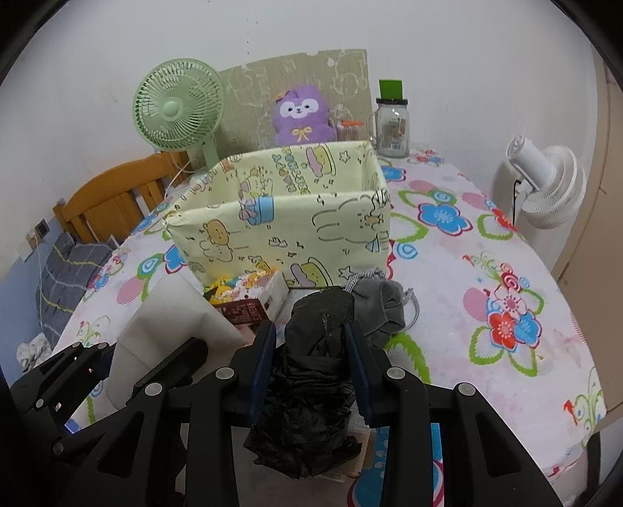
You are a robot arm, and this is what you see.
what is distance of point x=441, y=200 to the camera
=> 32.5 centimetres
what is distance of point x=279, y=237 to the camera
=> 18.5 centimetres
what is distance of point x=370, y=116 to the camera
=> 53.9 centimetres
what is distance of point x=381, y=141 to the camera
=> 46.9 centimetres
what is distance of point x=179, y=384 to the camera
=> 9.8 centimetres
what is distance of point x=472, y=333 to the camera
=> 16.5 centimetres
